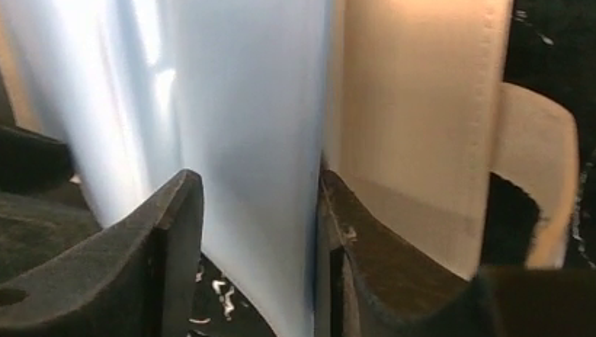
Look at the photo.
Q1. What's the distance from my viewpoint to the surface at (x=269, y=141) (centimeters)? Reply in plain English.
A1. Close to 15 cm.

Q2. Is it more than 26 cm from the camera to the surface at (x=510, y=238)?
A2. No.

Q3. Estimate the camera's range to the surface at (x=54, y=16). Give it in centimeters. Reply in plain English.
A3. Its depth is about 17 cm.

Q4. the depth at the surface at (x=529, y=77) (centimeters)? Reply in plain English.
A4. The camera is 13 cm from the surface at (x=529, y=77).

